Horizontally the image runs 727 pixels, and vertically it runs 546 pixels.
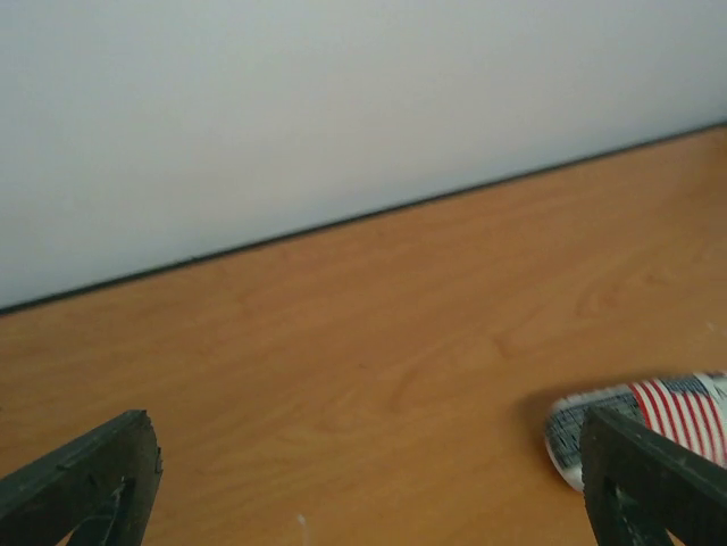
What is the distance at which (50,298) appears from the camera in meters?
0.417

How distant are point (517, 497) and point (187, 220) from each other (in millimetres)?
368

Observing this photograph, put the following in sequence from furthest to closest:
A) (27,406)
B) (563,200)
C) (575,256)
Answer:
(563,200) > (575,256) > (27,406)

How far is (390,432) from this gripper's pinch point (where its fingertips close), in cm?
22.9

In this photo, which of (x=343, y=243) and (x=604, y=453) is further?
(x=343, y=243)

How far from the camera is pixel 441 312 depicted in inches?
15.55

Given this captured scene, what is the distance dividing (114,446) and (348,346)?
0.943 feet

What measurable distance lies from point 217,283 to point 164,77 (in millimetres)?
176

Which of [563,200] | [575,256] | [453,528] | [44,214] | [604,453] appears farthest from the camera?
[563,200]

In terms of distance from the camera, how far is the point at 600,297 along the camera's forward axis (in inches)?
16.39

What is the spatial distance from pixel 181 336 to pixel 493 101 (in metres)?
0.418

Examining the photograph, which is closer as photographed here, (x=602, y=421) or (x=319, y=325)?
(x=602, y=421)

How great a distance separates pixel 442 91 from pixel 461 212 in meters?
0.131

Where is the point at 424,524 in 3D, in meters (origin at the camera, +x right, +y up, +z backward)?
(0.039, -0.152, -0.268)

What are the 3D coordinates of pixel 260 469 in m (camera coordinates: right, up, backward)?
(-0.065, -0.127, -0.289)

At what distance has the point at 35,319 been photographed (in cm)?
37.1

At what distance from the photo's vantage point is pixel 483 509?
0.276m

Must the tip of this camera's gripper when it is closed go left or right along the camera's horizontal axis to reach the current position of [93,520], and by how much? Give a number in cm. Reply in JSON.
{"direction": "left", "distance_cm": 5.1}

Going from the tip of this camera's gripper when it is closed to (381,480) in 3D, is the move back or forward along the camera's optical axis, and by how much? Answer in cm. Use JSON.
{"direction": "forward", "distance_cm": 19.1}

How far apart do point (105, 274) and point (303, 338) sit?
224mm

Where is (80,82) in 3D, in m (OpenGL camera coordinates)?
(-0.206, 0.141, -0.323)

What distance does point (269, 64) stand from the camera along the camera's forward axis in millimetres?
374

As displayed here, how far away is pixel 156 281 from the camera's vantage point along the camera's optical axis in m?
0.409

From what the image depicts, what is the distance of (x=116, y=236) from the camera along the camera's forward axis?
41.5 cm

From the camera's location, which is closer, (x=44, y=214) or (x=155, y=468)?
(x=155, y=468)

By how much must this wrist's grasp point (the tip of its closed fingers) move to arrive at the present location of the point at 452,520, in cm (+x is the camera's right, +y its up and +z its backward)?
(5.6, -11.6, -17.6)

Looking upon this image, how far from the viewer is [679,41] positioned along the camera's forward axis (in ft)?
1.917
